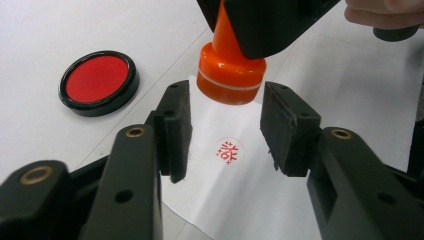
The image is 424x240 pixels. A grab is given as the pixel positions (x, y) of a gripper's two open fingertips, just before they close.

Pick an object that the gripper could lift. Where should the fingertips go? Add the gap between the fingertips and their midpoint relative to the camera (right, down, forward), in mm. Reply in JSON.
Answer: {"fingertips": [[55, 112], [144, 60]], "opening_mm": 90, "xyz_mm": [-101, -32, 199]}

